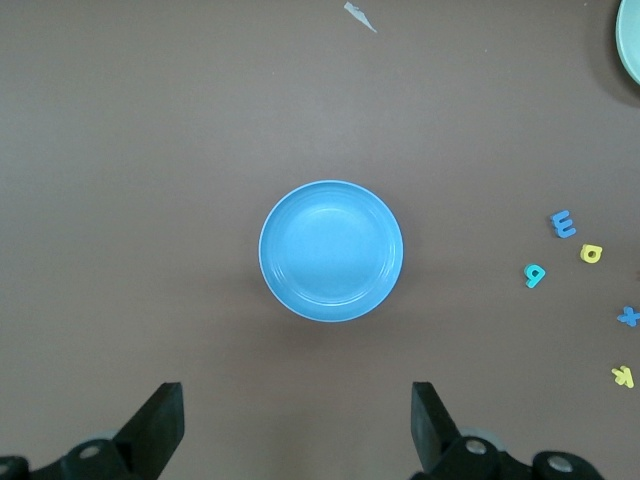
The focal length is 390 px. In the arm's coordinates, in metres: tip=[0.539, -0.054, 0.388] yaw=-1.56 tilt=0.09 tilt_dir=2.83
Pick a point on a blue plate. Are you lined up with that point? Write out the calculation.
Blue plate: at (330, 250)
Spot straight below the gripper: (323, 240)
Offset right in the image ~ 0.009 m
Offset up in the image ~ -0.015 m
Image right, in the arm's axes = (cos(yaw), sin(yaw)) = (cos(-1.56), sin(-1.56)) = (0.011, -1.000)
Image up, in the arm's axes = (-sin(yaw), cos(yaw)) = (1.000, 0.011)
Move = offset right * image right + offset up * image up = 0.009 * (0.011, -1.000) + (-0.015) * (1.000, 0.011) = (-0.015, -0.009) m
New position = tip + move = (0.539, -0.054) + (-0.015, -0.009) = (0.524, -0.063) m
Length of the move = sqrt((-0.015)**2 + (-0.009)**2) = 0.017 m
Lined up (within 0.02 m)? 0.017 < 0.02, so yes
